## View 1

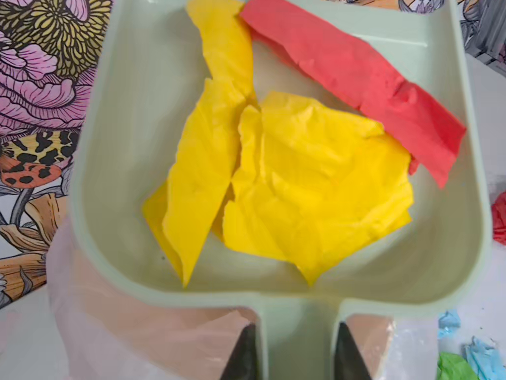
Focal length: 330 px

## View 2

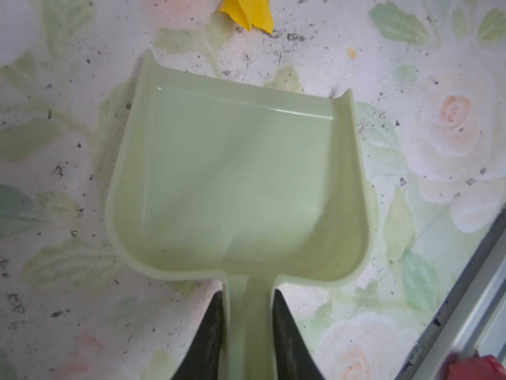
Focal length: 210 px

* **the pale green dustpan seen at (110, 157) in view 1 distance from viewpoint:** 4.1 in
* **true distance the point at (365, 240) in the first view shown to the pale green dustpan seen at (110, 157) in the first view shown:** 3.2 in
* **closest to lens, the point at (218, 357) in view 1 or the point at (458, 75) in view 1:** the point at (458, 75) in view 1
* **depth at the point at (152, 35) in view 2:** 5.1 in
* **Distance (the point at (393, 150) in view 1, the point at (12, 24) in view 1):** 13.8 in
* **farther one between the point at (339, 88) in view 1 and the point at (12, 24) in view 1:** the point at (12, 24) in view 1
